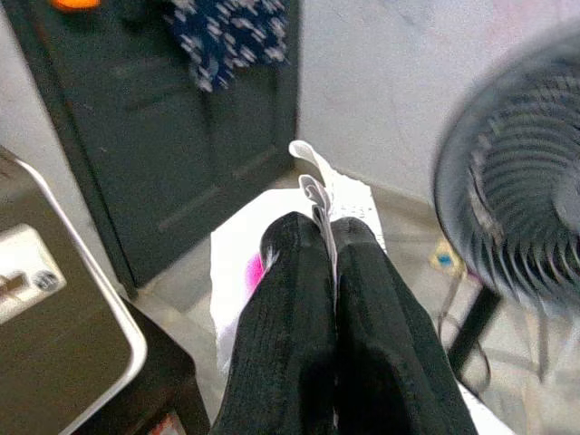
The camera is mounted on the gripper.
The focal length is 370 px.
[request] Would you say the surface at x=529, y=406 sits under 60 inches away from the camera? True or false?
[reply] true
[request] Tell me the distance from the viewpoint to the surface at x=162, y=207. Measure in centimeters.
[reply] Looks like 98.2 centimeters.
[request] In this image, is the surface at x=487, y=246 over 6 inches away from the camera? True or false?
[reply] true
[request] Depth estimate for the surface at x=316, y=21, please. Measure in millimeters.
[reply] I'd estimate 1133 millimeters.
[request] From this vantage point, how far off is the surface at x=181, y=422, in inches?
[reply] It's roughly 20.0 inches from the lens.
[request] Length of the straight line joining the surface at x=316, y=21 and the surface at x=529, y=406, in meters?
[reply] They're about 1.140 meters apart.
